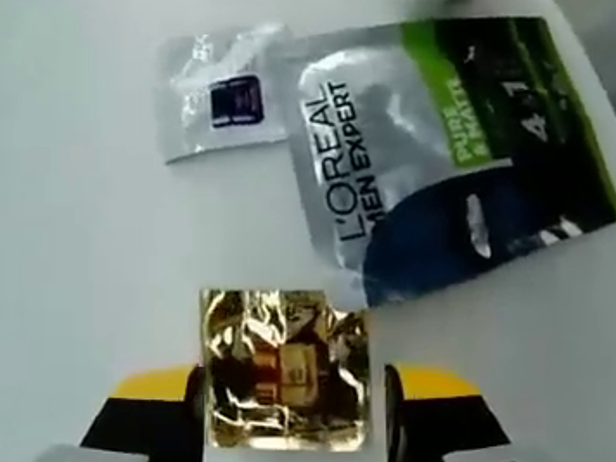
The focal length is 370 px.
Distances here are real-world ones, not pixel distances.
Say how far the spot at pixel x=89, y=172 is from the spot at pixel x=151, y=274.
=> 5.6 centimeters
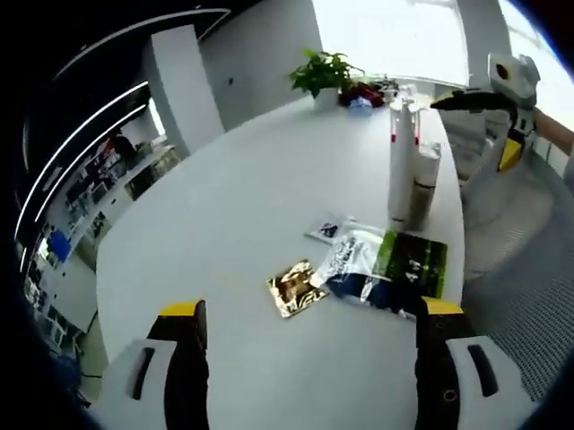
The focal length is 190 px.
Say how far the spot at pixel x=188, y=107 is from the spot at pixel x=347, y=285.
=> 281.2 centimeters
